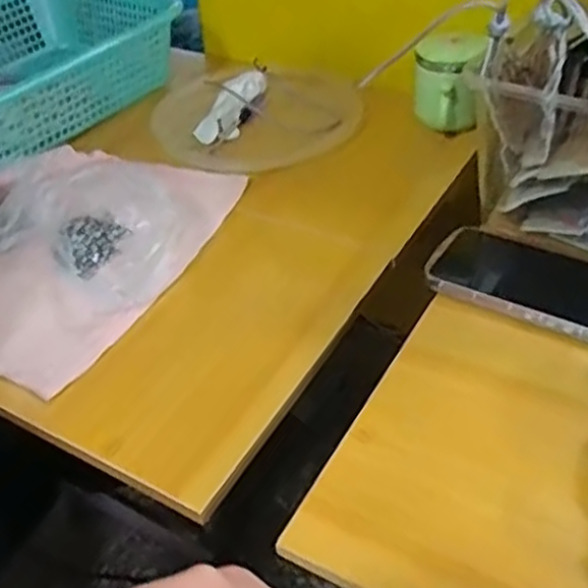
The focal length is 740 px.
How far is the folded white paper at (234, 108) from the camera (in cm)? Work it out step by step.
Edges: (250, 70), (209, 146)
Real size: about 10.2 cm
Size in pixels = sqrt((250 - 209)^2 + (146 - 70)^2) = 86 px
Distance = focal length * real size / size in pixels = 740 * 10.2 / 86 = 87.8 cm
